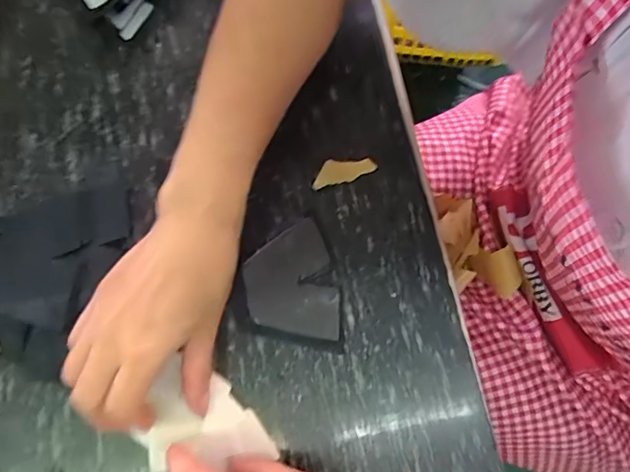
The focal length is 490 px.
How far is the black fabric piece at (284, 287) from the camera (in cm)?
33.7
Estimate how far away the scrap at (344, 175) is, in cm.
35.5
